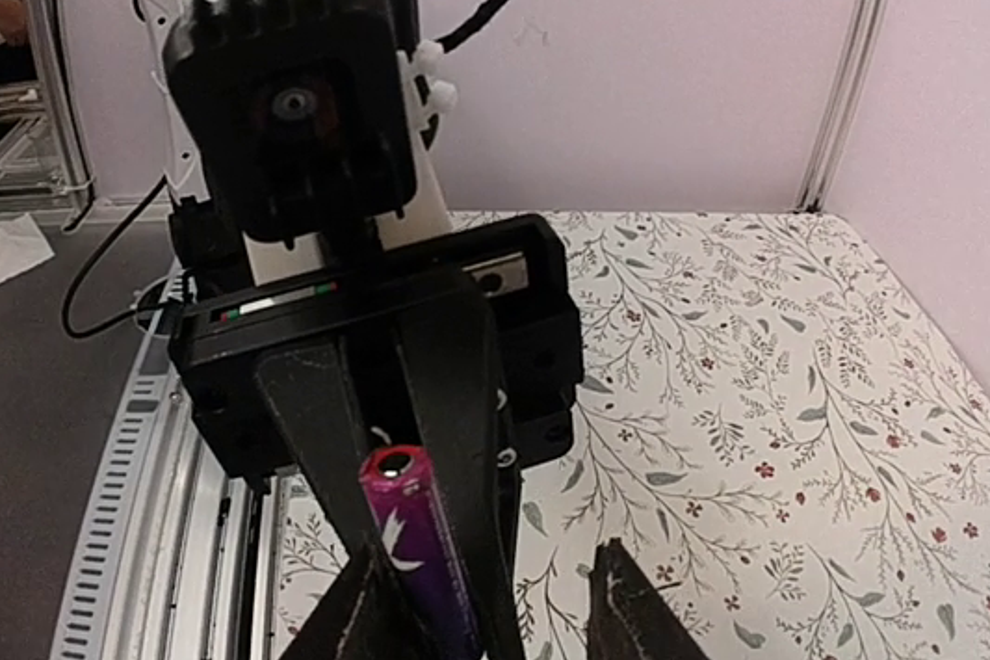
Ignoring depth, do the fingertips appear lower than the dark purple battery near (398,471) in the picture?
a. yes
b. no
a. yes
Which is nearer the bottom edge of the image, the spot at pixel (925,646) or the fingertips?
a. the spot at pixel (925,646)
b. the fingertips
a. the spot at pixel (925,646)
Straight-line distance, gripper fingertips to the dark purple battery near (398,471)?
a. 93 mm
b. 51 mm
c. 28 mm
c. 28 mm
